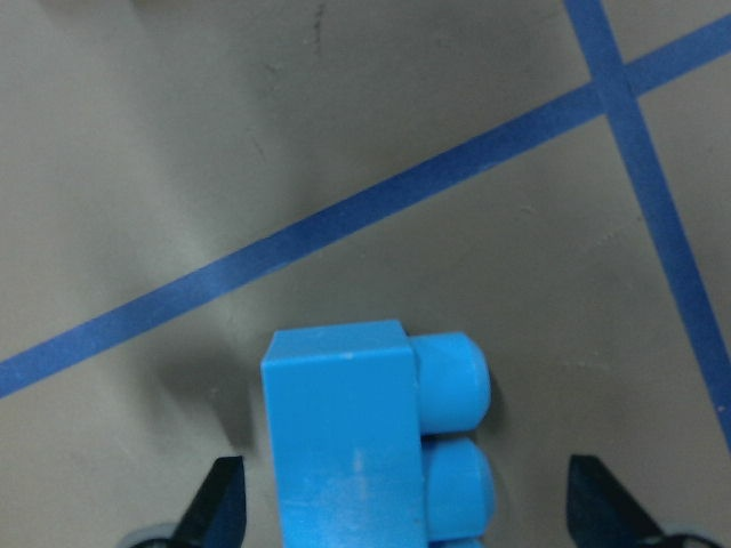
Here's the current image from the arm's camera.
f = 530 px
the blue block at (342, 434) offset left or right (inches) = 0.7 left
